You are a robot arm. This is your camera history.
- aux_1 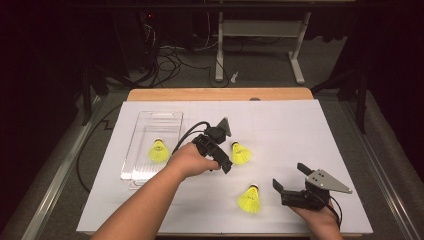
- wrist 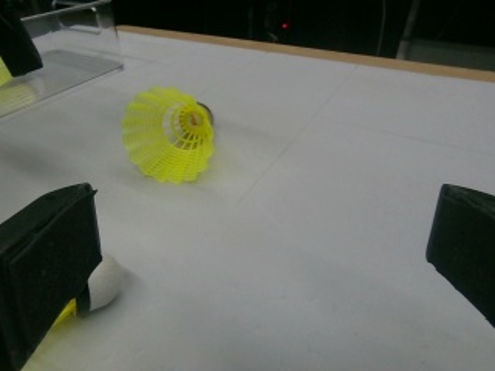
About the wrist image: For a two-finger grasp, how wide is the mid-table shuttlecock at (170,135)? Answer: around 6.1 cm
